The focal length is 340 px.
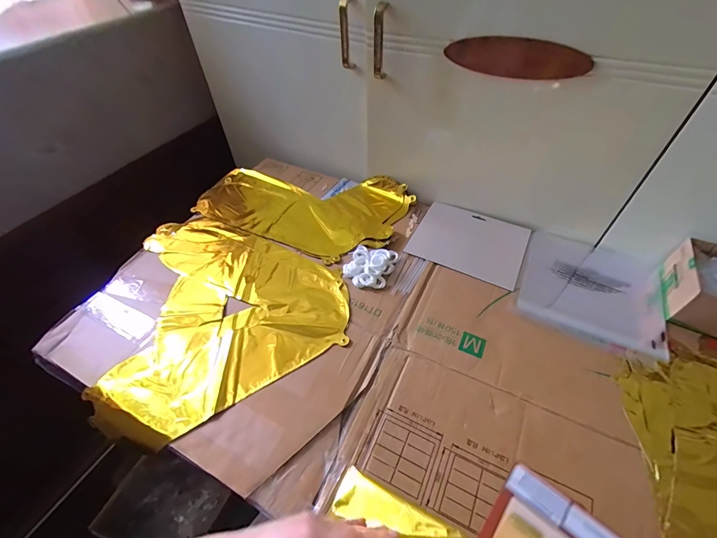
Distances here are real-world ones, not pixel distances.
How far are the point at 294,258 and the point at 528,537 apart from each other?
1.588ft

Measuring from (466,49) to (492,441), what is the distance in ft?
1.741

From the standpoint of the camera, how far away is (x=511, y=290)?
1.808 feet

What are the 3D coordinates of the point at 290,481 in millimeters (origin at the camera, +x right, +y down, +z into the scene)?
(-79, 244, 389)

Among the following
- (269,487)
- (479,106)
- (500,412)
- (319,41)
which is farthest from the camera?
(319,41)

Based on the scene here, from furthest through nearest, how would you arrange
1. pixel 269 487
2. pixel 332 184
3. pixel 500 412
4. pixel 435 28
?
pixel 332 184, pixel 435 28, pixel 500 412, pixel 269 487

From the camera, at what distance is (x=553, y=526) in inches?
13.90

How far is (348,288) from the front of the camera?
55.7 centimetres

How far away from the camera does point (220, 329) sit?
51.0 cm

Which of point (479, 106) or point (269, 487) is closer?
point (269, 487)

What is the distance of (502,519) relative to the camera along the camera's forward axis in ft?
1.171

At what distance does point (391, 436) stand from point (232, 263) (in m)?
0.382

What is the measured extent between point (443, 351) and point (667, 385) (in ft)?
0.957

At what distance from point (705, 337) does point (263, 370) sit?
63.4cm

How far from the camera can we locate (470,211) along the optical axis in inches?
27.52

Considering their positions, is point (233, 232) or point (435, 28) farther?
point (233, 232)

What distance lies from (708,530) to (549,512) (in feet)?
0.495

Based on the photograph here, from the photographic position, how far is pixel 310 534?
27.7 cm

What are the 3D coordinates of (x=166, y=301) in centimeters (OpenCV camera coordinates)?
(-30.7, 5.2, 54.2)

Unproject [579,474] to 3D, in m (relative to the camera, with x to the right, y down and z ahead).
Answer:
(0.249, 0.232, 0.382)

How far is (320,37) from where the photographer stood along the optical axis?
3.750ft

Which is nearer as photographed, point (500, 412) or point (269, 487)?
point (269, 487)

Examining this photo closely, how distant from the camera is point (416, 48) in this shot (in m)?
0.548
